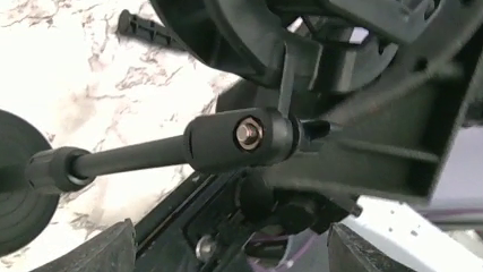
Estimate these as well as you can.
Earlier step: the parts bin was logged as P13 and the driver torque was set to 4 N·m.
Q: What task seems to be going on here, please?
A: Handling or assembling black mechanical parts
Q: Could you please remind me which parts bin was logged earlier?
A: P13
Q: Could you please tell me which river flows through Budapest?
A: The Danube
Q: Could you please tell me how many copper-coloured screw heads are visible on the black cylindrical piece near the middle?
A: There is one copper-coloured screw head.
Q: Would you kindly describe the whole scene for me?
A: A close-up view shows black mechanical parts above a pale, marble-patterned surface. A cylindrical piece with a screw is joined to a bar that leads toward a dark rounded object on the left. Pale and purplish areas are visible on the right, and parts of it are blurry.
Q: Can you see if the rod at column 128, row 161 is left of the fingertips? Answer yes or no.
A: yes
